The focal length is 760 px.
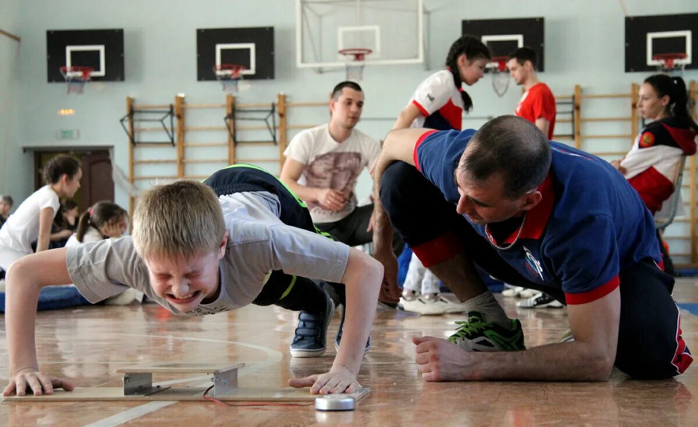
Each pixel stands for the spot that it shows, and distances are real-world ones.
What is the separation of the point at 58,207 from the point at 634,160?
4.32 meters

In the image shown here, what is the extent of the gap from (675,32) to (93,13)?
336 inches

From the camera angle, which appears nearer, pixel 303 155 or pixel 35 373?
pixel 35 373

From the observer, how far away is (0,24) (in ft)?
37.3

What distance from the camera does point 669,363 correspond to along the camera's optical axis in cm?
212

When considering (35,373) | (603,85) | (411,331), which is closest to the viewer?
(35,373)

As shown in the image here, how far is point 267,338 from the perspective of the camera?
10.9ft

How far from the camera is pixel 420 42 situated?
10391mm

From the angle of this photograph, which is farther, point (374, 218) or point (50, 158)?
point (50, 158)

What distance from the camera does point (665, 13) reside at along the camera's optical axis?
10.7m

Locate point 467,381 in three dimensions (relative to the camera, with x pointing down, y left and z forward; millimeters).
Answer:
(466, -328, 2104)

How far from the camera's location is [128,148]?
37.9 feet

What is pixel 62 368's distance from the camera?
2.47 m

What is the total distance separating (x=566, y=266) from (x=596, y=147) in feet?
31.1

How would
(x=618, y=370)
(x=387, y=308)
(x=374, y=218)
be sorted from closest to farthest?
(x=618, y=370)
(x=374, y=218)
(x=387, y=308)

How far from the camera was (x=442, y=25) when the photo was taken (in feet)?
36.5

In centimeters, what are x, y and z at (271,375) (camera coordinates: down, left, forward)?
(49, 23, 232)

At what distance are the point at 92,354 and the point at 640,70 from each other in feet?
31.5

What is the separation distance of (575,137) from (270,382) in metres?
9.38

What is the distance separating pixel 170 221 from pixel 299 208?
3.53ft

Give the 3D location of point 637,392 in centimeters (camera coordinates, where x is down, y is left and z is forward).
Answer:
(46, -74, 196)

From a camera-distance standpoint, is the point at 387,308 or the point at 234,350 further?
the point at 387,308

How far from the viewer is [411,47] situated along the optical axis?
10750 millimetres
